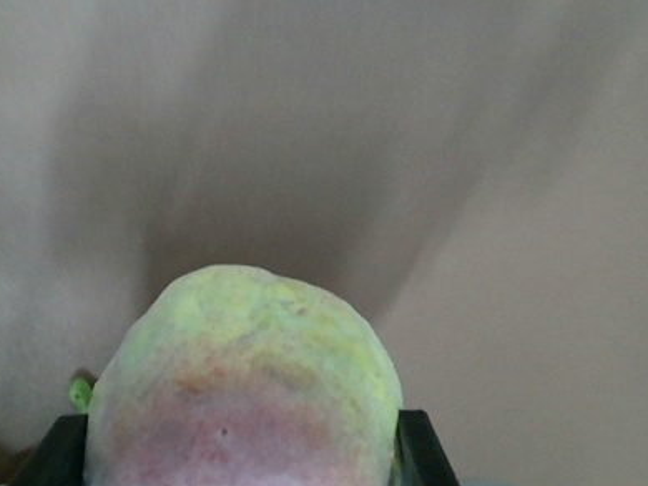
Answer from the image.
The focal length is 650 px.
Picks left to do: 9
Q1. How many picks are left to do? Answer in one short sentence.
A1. There are 9 picks left to do.

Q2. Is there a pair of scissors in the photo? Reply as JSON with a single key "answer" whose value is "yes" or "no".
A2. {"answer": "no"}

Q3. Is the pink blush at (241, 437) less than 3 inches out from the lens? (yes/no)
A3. No

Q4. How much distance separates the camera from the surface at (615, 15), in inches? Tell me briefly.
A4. Maybe 7.3 inches.

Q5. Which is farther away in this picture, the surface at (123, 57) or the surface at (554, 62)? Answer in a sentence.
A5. My answer is the surface at (554, 62).

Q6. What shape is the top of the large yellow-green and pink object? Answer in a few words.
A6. Rounded, like a dome

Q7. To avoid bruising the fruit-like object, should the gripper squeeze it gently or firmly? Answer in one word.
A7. Gently

